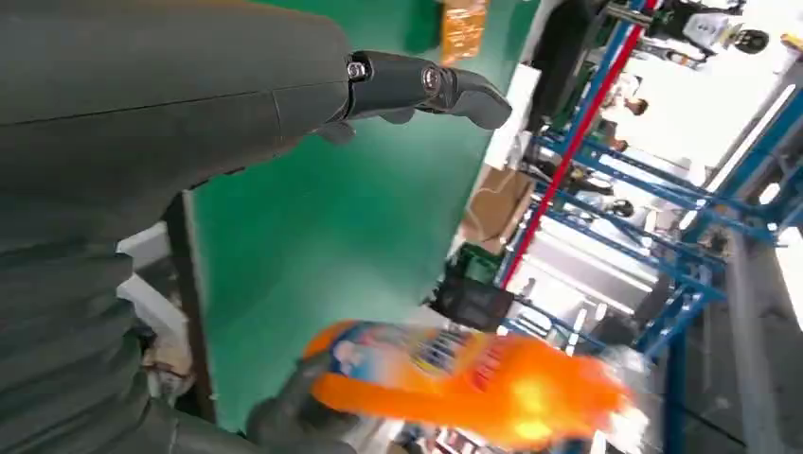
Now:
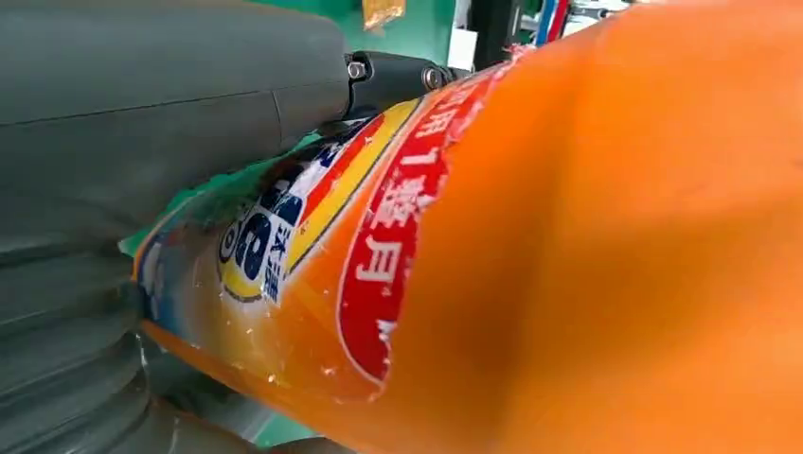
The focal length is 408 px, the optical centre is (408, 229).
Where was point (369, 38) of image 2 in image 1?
hidden
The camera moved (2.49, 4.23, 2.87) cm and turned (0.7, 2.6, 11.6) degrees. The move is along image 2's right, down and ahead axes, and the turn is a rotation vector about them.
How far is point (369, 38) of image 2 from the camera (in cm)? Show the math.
Same point in image 1: hidden, so can't triangulate
Estimated depth ~ 54.8 cm
